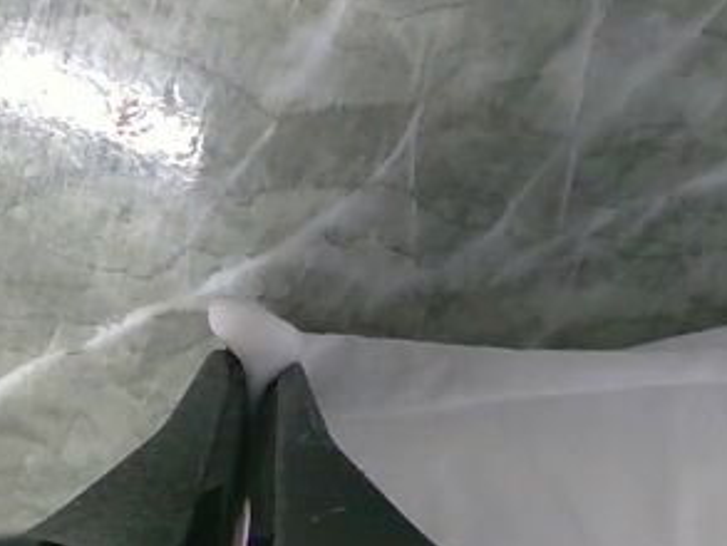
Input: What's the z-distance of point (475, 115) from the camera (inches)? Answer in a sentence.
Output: From the lens, point (475, 115) is about 5.7 in away.
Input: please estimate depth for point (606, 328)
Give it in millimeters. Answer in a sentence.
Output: Looking through the camera, point (606, 328) is about 161 mm away.
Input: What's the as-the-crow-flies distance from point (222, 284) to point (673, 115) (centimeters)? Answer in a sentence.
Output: The segment joining point (222, 284) and point (673, 115) has a length of 7.4 cm.
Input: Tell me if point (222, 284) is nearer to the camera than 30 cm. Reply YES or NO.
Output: YES
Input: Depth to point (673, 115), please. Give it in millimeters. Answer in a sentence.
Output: The distance from the camera to point (673, 115) is 144 mm.
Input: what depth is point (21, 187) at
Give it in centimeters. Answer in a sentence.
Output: Seen from the camera, point (21, 187) lies at a depth of 15.0 cm.
